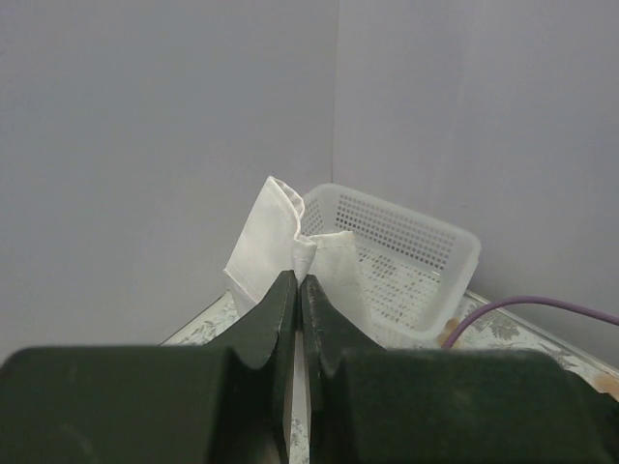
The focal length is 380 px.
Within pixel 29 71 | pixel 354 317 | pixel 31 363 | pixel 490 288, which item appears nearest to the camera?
pixel 31 363

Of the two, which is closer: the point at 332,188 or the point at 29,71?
the point at 29,71

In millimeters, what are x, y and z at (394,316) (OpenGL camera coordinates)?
(166, -146, -683)

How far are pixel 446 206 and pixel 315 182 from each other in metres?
0.28

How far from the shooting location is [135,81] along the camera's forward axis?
0.44 meters

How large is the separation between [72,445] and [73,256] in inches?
20.48

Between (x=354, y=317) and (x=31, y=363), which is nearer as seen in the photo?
(x=31, y=363)

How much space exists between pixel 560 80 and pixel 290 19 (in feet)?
1.27

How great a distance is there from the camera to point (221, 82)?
52.8cm

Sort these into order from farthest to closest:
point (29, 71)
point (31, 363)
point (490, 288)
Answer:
point (490, 288), point (29, 71), point (31, 363)

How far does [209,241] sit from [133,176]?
19.4cm

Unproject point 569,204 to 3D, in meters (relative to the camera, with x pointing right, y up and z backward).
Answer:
(0.397, 0.046, -0.558)

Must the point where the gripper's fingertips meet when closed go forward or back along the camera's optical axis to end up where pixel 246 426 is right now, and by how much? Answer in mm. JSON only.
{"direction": "back", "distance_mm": 107}

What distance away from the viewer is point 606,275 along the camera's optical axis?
0.57 metres

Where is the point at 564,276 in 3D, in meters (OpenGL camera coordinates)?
(0.434, -0.069, -0.620)

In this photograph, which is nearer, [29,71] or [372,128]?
[29,71]

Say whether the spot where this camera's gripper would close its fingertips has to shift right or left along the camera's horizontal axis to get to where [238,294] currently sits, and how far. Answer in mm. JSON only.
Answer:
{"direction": "left", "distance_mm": 28}

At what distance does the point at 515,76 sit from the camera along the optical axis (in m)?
0.52

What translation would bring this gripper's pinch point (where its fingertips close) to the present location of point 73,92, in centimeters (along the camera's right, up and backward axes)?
(-23.8, 16.8, -24.2)

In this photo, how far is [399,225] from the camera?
2.491 feet

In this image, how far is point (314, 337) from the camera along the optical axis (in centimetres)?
8.3

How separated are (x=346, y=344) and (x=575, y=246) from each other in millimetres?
654

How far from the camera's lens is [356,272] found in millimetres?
154

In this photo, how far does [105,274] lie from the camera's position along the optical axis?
0.52 meters

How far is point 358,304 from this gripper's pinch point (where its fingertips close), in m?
0.03

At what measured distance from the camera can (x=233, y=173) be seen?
0.63m

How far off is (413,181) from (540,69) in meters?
0.28
